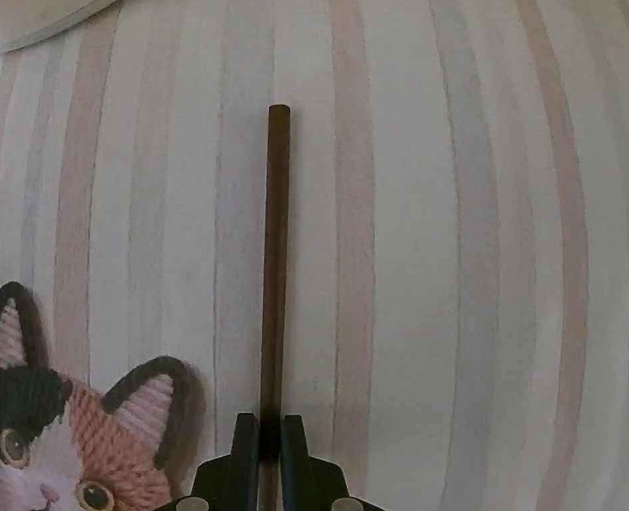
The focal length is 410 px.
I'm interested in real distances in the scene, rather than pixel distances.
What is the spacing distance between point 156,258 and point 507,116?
131mm

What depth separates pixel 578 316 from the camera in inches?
5.03

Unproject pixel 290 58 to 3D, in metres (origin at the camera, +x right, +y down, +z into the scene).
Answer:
(-0.007, -0.069, 0.130)

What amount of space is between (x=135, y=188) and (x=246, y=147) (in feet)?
0.124

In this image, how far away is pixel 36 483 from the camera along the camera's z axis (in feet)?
0.344

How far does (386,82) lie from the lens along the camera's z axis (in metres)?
0.131

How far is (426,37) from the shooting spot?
134 mm

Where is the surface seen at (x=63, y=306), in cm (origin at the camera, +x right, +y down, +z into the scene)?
(-8.2, 1.4, 11.5)

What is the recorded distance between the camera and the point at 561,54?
139mm

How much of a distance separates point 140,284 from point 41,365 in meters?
0.047

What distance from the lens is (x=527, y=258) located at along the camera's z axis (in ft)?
0.421

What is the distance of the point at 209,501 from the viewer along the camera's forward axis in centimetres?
6.6

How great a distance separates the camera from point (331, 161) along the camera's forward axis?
12.7 cm

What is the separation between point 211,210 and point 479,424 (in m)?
0.112

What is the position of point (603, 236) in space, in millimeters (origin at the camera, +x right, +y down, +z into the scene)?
(114, -13, 132)

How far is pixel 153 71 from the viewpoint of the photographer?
12.6 centimetres

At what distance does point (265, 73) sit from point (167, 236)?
6.4 cm

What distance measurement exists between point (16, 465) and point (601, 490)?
23.9 centimetres
